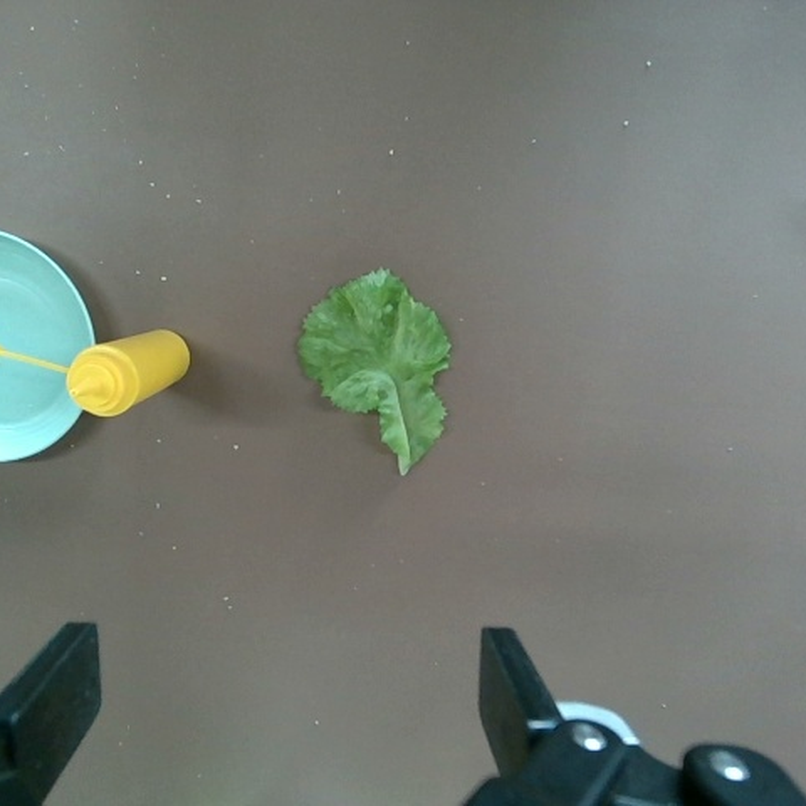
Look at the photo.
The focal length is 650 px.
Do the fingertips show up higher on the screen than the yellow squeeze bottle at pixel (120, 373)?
Nope
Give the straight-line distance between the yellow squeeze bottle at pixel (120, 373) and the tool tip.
~293 millimeters
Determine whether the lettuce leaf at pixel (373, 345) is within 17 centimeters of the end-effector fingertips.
Nope
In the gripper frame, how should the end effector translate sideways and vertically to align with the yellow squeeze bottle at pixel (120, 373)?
Left 126 millimeters, up 51 millimeters
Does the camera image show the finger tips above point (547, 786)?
Yep
